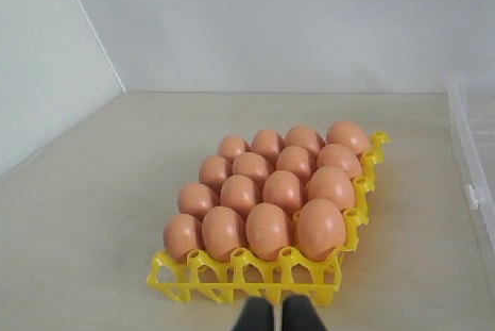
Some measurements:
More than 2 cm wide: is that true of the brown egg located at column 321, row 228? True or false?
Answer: true
